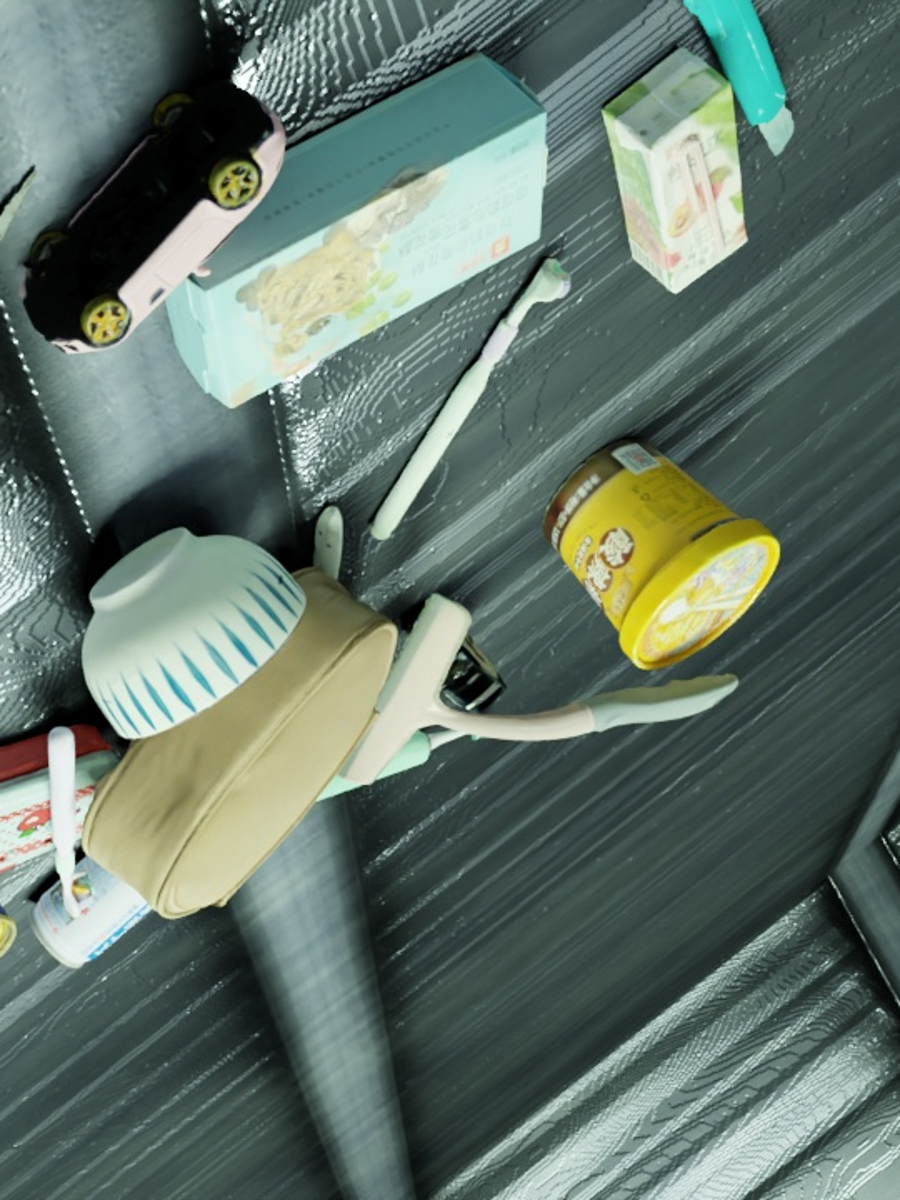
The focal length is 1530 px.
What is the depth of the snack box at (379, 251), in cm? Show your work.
Edge pixels: (172, 333), (546, 118)
True size parallel to the image plane ≈ 18.4 cm
Apparent size = √((546 - 172)² + (333 - 118)²) = 431 px
Depth = focal length × true size / apparent size = 1530 × 18.4 / 431 = 65.3 cm
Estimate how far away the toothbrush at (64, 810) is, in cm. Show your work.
Edge pixels: (63, 726), (71, 916)
True size parallel to the image plane ≈ 10.4 cm
Apparent size = √((71 - 63)² + (916 - 726)²) = 190 px
Depth = focal length × true size / apparent size = 1530 × 10.4 / 190 = 83.7 cm
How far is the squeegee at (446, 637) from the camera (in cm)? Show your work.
Edge pixels: (342, 766), (737, 682)
True size parallel to the image plane ≈ 25.7 cm
Apparent size = √((737 - 342)² + (766 - 682)²) = 404 px
Depth = focal length × true size / apparent size = 1530 × 25.7 / 404 = 97.3 cm
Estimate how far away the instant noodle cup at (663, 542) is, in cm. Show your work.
Edge pixels: (575, 470), (732, 626)
True size parallel to the image plane ≈ 14.4 cm
Apparent size = √((732 - 575)² + (626 - 470)²) = 221 px
Depth = focal length × true size / apparent size = 1530 × 14.4 / 221 = 99.7 cm
